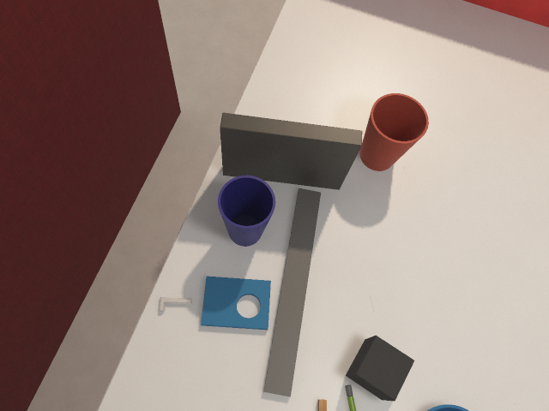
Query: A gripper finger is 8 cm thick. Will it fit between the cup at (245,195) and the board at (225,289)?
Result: nope
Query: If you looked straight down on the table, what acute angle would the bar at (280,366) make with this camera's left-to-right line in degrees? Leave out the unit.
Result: 80
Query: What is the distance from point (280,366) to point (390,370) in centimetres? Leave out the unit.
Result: 13
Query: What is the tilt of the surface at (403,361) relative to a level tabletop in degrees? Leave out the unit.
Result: 0
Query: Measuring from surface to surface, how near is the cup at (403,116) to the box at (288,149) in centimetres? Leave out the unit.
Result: 3
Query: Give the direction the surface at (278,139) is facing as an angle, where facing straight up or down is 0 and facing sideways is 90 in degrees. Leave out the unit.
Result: 90
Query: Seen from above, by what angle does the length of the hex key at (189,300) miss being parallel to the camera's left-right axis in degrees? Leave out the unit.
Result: 0
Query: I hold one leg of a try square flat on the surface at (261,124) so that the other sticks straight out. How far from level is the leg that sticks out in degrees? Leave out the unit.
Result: 90
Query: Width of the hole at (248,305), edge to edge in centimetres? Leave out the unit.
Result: 3
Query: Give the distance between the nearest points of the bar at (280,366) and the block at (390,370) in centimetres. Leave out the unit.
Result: 6
